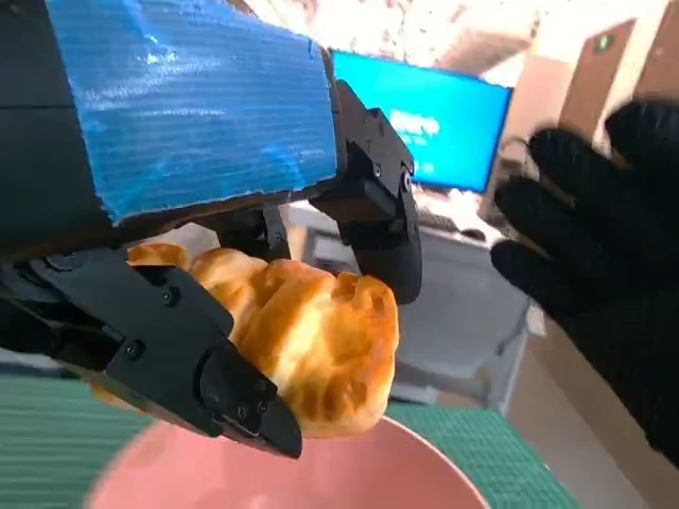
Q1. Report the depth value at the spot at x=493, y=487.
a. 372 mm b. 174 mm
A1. a

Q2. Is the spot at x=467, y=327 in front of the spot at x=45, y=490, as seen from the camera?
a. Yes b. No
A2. b

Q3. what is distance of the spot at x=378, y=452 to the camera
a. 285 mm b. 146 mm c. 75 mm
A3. a

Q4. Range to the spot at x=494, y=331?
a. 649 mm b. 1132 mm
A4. b

